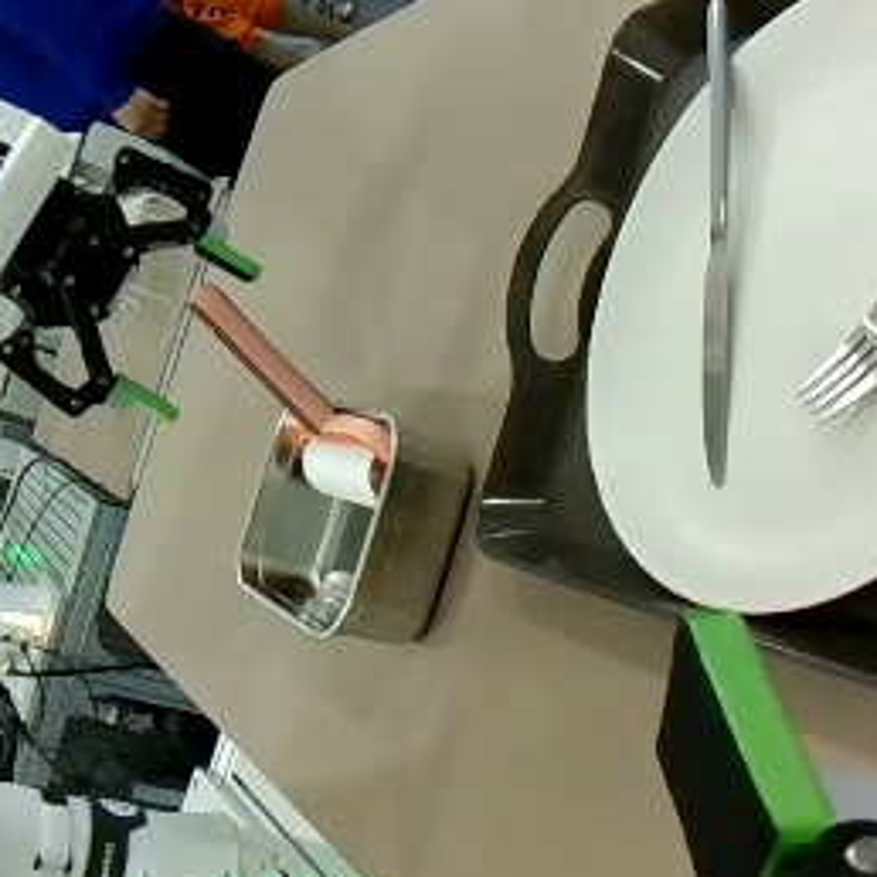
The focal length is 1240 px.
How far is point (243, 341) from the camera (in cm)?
69.0
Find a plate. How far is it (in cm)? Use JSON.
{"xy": [865, 93], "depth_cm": 45.3}
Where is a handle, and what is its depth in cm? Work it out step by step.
Position in the image: (246, 341)
Opposite edges: (196, 293), (326, 422)
Apparent span = sqrt((326 - 196)^2 + (422 - 293)^2) = 183 px
Physical span ≈ 10.5 cm
Distance = focal length * physical span / apparent span = 1240 * 10.5 / 183 = 71.1 cm
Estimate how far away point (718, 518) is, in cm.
45.7
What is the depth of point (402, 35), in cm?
99.4
